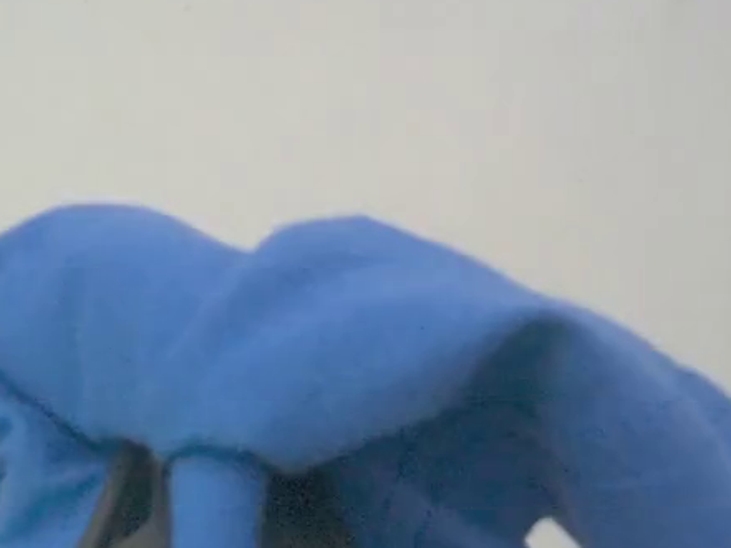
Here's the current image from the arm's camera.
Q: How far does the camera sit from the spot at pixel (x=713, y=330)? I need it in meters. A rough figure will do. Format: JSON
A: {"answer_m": 0.42}
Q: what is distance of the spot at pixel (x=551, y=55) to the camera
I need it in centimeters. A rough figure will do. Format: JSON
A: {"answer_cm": 39}
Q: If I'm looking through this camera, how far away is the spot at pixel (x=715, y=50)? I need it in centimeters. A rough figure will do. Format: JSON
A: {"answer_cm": 40}
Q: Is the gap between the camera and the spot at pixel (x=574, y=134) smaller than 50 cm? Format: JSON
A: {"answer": true}
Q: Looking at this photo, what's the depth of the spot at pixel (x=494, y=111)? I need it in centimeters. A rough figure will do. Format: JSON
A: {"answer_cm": 40}
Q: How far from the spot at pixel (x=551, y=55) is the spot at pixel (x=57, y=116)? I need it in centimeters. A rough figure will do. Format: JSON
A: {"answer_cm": 24}
